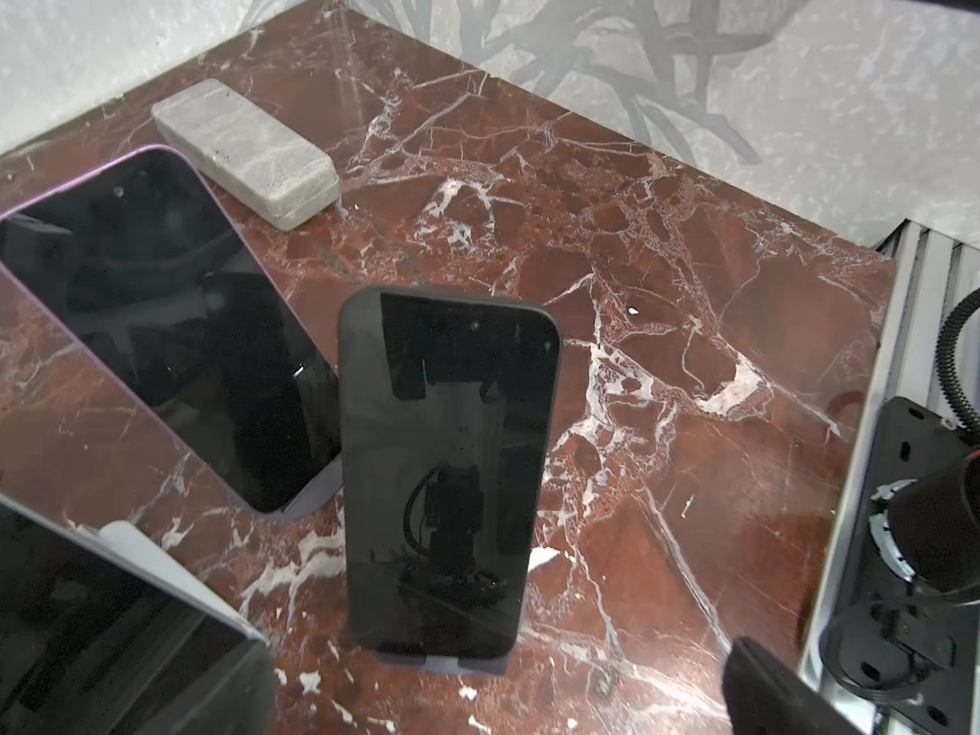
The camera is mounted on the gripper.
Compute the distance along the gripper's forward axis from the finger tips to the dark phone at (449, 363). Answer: 7.7 cm in the pointing direction.
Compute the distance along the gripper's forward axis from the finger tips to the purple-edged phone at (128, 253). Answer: 11.5 cm in the pointing direction.
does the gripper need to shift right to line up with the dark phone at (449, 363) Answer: no
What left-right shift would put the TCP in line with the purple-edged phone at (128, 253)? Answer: 14.0 cm to the left, more or less.
